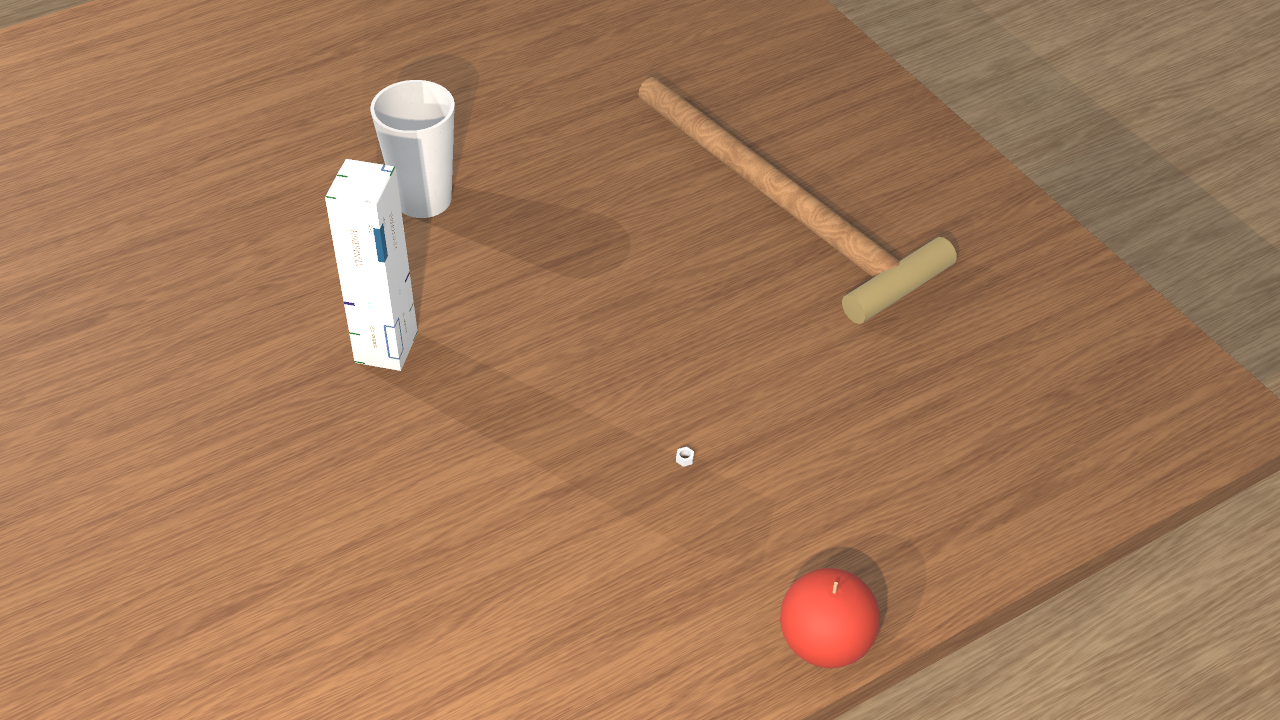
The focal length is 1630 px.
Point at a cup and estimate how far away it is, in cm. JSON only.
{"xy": [417, 148], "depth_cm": 136.8}
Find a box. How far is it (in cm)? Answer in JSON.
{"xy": [372, 262], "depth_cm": 122.8}
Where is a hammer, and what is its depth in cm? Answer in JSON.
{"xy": [809, 211], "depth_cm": 141.5}
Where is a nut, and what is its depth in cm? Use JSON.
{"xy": [685, 460], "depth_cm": 124.8}
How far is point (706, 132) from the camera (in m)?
1.484
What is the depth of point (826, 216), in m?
1.407
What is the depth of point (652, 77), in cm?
153.4
